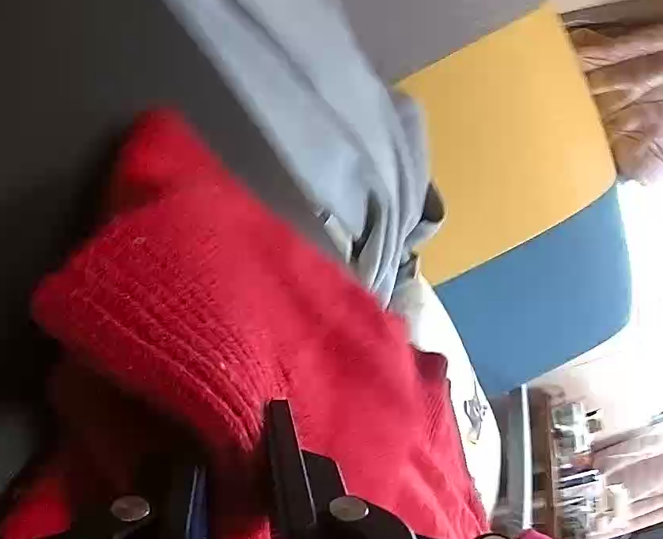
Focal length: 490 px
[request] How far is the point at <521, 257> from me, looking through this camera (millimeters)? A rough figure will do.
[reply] The camera is 943 mm from the point at <521, 257>.
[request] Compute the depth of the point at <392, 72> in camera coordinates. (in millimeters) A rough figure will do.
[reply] Its depth is about 779 mm.
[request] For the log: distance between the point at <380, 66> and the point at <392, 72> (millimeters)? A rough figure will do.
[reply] I get 23 mm.
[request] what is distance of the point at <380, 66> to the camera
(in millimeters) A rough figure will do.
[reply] It's roughly 775 mm from the lens.
